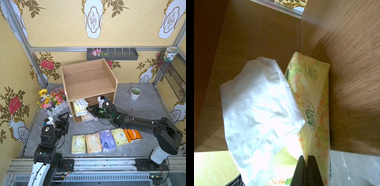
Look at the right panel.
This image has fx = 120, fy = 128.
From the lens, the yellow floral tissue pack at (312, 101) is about 0.10 meters away.
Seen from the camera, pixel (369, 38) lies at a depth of 0.08 meters.
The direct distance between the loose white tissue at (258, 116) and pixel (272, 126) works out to 0.02 meters.
